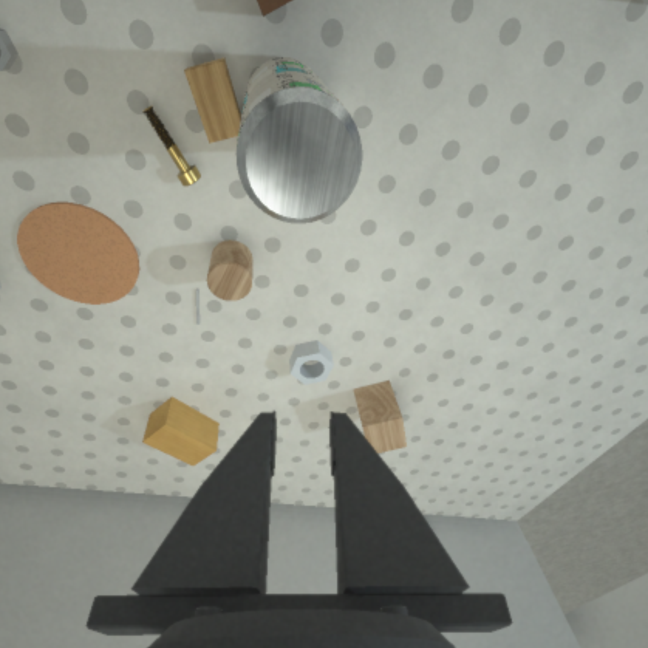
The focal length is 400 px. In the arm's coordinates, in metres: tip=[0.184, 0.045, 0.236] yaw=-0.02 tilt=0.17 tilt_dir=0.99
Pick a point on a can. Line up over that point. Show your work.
Can: pixel (296, 144)
Going straight down, the gripper lands at: (277, 177)
Gap right in the image ≈ 0.006 m
Gap up in the image ≈ 0.053 m
Image right, in the arm's axes = (cos(yaw), sin(yaw)) = (cos(-0.02), sin(-0.02)) = (1.000, -0.020)
Image up, in the arm's axes = (-sin(yaw), cos(yaw)) = (0.020, 1.000)
Move = gap right × image right + gap up × image up = 0.006 × (1.000, -0.020) + 0.053 × (0.020, 1.000) = (0.007, 0.053) m
New position = tip + move = (0.184, 0.045) + (0.007, 0.053) = (0.191, 0.098) m
Length of the move = √(0.007² + 0.053²) = 0.053 m
Lined up to begin with (within 0.02 m)? 0.053 ≥ 0.02, so no
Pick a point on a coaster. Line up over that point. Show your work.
Coaster: pixel (78, 252)
Going straight down, the gripper lands at: (277, 177)
Gap right in the image ≈ -0.158 m
Gap up in the image ≈ -0.053 m
Image right, in the arm's axes = (cos(yaw), sin(yaw)) = (cos(-0.02), sin(-0.02)) = (1.000, -0.020)
Image up, in the arm's axes = (-sin(yaw), cos(yaw)) = (0.020, 1.000)
Move = gap right × image right + gap up × image up = -0.158 × (1.000, -0.020) + (-0.053) × (0.020, 1.000) = (-0.159, -0.050) m
New position = tip + move = (0.184, 0.045) + (-0.159, -0.050) = (0.025, -0.005) m
Length of the move = √((-0.159)² + (-0.050)²) = 0.167 m
Lined up to begin with (within 0.02 m)? 0.167 ≥ 0.02, so no
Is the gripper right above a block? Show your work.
Block: pixel (215, 99)
Going straight down, the gripper lands at: (277, 177)
Gap right in the image ≈ -0.036 m
Gap up in the image ≈ 0.051 m
Image right, in the arm's axes = (cos(yaw), sin(yaw)) = (cos(-0.02), sin(-0.02)) = (1.000, -0.020)
Image up, in the arm's axes = (-sin(yaw), cos(yaw)) = (0.020, 1.000)
Move = gap right × image right + gap up × image up = -0.036 × (1.000, -0.020) + 0.051 × (0.020, 1.000) = (-0.035, 0.052) m
New position = tip + move = (0.184, 0.045) + (-0.035, 0.052) = (0.149, 0.097) m
Length of the move = √((-0.035)² + 0.052²) = 0.063 m
Lined up (within 0.02 m)? 0.063 ≥ 0.02, so no
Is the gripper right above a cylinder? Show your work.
Cylinder: pixel (231, 271)
Going straight down, the gripper lands at: (277, 177)
Gap right in the image ≈ -0.038 m
Gap up in the image ≈ -0.055 m
Image right, in the arm's axes = (cos(yaw), sin(yaw)) = (cos(-0.02), sin(-0.02)) = (1.000, -0.020)
Image up, in the arm's axes = (-sin(yaw), cos(yaw)) = (0.020, 1.000)
Move = gap right × image right + gap up × image up = -0.038 × (1.000, -0.020) + (-0.055) × (0.020, 1.000) = (-0.039, -0.054) m
New position = tip + move = (0.184, 0.045) + (-0.039, -0.054) = (0.145, -0.009) m
Length of the move = √((-0.039)² + (-0.054)²) = 0.067 m
Lined up (within 0.02 m)? 0.067 ≥ 0.02, so no
